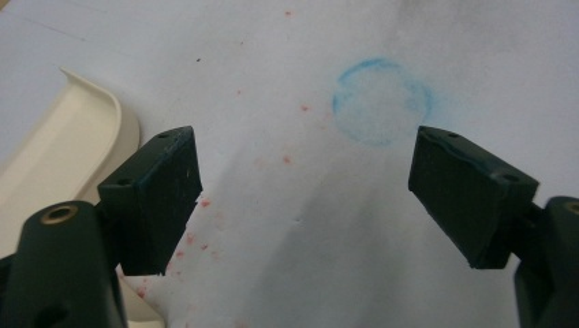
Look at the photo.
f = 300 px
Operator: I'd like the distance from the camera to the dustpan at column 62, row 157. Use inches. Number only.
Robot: 7.2
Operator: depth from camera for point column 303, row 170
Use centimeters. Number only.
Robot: 13.8
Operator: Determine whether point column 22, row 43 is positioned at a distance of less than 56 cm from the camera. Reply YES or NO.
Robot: YES
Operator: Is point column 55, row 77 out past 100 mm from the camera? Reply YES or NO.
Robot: YES
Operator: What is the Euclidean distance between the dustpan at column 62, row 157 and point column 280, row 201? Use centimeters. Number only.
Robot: 14.8
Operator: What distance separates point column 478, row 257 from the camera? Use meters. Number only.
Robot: 0.074
